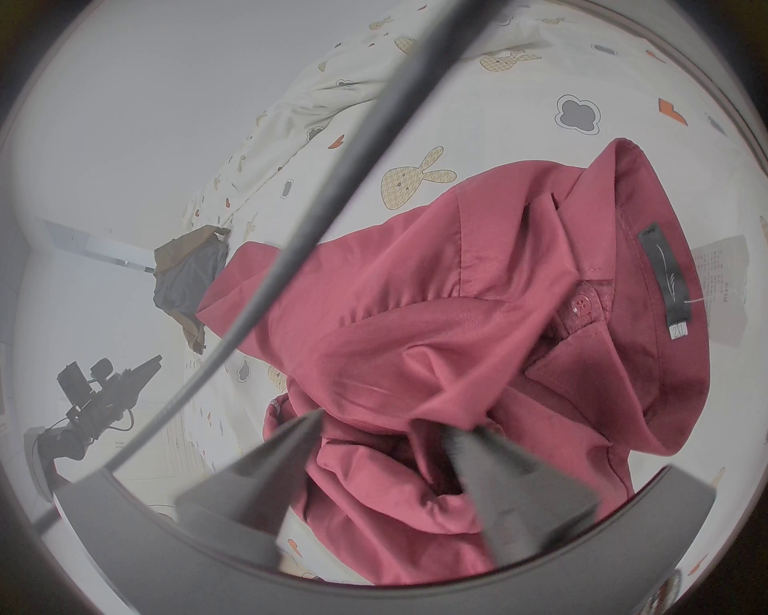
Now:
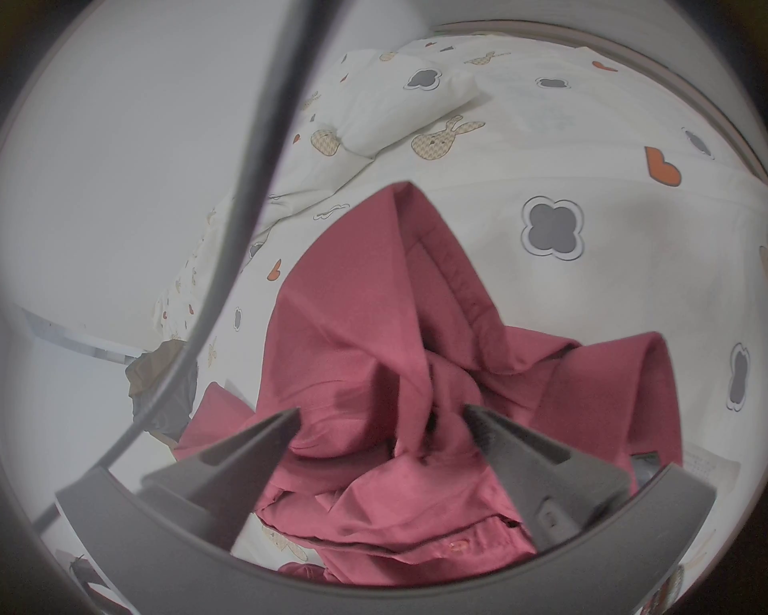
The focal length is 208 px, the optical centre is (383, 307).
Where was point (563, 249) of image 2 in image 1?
[584, 128]
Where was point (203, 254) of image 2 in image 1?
[258, 138]
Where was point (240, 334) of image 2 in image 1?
[288, 199]
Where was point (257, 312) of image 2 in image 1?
[312, 176]
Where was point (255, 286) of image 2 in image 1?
[312, 159]
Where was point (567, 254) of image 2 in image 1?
[587, 131]
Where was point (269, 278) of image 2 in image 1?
[330, 147]
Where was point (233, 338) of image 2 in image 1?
[279, 205]
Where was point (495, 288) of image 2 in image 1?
[533, 139]
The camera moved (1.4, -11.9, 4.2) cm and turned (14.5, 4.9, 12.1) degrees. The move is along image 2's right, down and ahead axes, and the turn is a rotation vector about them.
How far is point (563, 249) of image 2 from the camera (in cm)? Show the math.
Match in image 1: (584, 128)
Lens distortion: too large to triangulate
Depth ≈ 10.6 cm
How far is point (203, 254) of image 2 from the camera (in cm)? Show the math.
Match in image 1: (258, 138)
Lens distortion: too large to triangulate
Depth ≈ 40.6 cm
